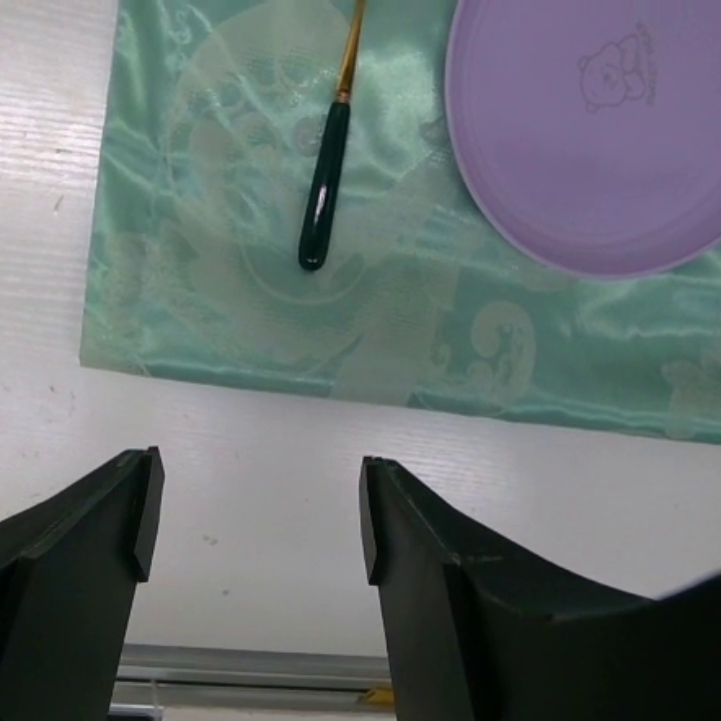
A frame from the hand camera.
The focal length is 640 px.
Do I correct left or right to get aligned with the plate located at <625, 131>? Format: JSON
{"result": "right"}
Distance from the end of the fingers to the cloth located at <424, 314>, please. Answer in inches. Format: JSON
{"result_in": 9.0}
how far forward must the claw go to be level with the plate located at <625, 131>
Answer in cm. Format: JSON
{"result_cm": 23.8}
